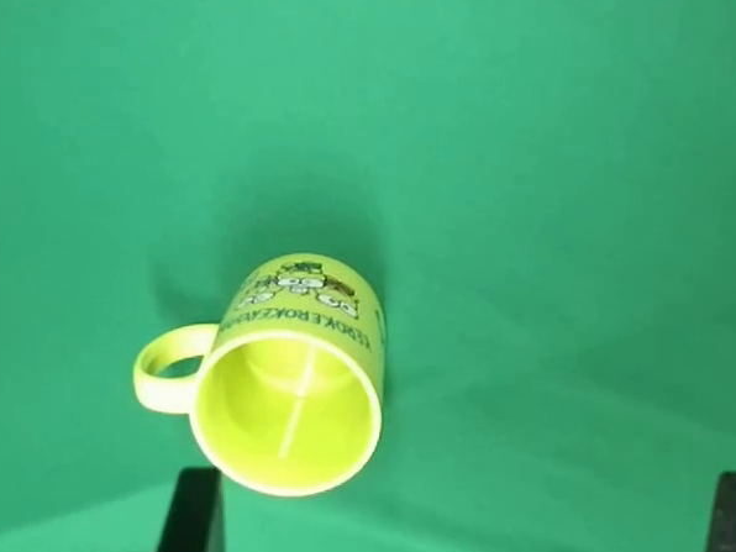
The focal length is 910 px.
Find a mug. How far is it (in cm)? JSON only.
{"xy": [278, 400], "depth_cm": 46.6}
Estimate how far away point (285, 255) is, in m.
0.47
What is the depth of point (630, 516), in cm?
52.4
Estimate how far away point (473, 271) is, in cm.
46.0
